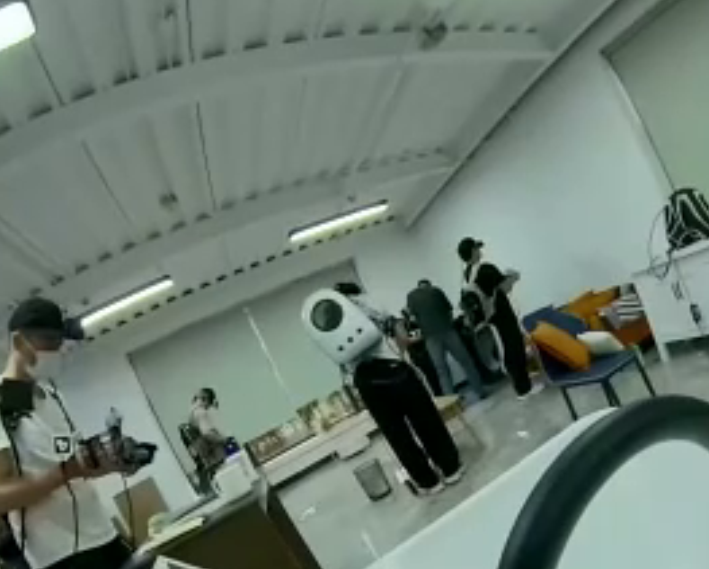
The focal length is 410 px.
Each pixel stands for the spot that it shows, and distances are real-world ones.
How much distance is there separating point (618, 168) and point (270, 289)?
370.3cm

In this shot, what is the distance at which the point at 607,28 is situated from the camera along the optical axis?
2.675 meters

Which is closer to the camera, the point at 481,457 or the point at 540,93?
the point at 481,457

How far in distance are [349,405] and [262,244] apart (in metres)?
1.998

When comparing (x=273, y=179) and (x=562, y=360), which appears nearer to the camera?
(x=562, y=360)

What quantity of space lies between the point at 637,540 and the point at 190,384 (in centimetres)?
452.0

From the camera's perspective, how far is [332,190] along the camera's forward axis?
4.241m

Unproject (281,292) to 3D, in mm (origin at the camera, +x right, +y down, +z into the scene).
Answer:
(-812, 81, 4762)

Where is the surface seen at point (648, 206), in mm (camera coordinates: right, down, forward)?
(2258, -745, 2743)

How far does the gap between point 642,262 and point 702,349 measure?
97.6 centimetres

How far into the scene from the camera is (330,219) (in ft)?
14.418

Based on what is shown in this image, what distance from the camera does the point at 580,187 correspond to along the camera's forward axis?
3333mm

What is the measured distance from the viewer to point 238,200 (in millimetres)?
3967

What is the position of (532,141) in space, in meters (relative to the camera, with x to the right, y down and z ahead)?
(1.636, -1.462, 3.742)

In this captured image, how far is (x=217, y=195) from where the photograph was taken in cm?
369.0

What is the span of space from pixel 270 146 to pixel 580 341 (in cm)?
275.3

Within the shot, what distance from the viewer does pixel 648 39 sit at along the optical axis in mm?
2459

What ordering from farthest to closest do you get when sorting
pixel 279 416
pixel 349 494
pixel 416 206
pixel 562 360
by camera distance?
pixel 416 206, pixel 279 416, pixel 349 494, pixel 562 360

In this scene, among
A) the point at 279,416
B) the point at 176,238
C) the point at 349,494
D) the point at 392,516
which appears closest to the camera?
the point at 392,516

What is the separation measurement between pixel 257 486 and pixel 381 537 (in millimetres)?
1337

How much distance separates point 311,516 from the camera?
318.1 centimetres

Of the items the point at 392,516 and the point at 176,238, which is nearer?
the point at 392,516

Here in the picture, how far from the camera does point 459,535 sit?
0.684 meters
